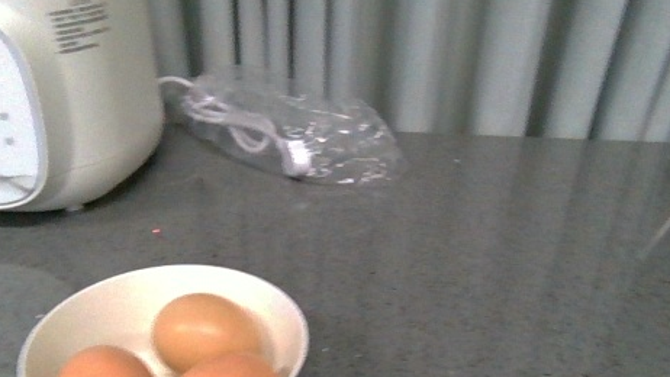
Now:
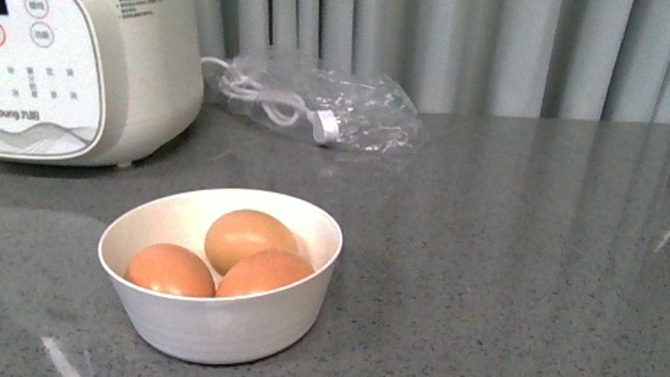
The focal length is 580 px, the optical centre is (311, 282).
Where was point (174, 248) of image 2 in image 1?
[113, 353]
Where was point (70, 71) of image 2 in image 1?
[4, 115]
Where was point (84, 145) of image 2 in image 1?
[26, 194]
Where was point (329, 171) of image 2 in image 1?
[302, 209]
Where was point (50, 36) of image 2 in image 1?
out of view
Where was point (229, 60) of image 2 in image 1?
[193, 78]
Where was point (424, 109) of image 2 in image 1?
[403, 127]
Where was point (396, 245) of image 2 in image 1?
[372, 311]
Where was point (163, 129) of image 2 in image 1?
[116, 169]
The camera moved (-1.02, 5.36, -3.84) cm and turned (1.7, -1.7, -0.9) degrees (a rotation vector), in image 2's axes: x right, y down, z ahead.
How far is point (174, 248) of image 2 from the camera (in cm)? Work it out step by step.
Same point in image 1: (113, 353)
Lens distortion: small
Corrected for the turn = (113, 353) rotated by (-1.7, 1.7, 0.9) degrees = (130, 367)
Shift in y = 367 − 248 = 119 px
Pixels from centre = 367 − 282 = 85 px
Depth = (focal length × move down − pixels from centre × move ahead) / shift = (580 × 5.36 − 85 × (-3.84)) / 119 = (3108.8 − (-326.4)) / 119 = 3435.2 / 119 = 28.9 cm
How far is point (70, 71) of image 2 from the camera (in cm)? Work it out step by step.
Same point in image 1: (4, 115)
Lens distortion: small
Corrected for the turn = (4, 115) rotated by (-1.7, 1.7, 0.9) degrees = (31, 131)
Shift in y = 131 − 71 = 60 px
Pixels from centre = 131 − 282 = -151 px
Depth = (focal length × move down − pixels from centre × move ahead) / shift = (580 × 5.36 − (-151) × (-3.84)) / 60 = (3108.8 − 579.84) / 60 = 2528.96 / 60 = 42.1 cm
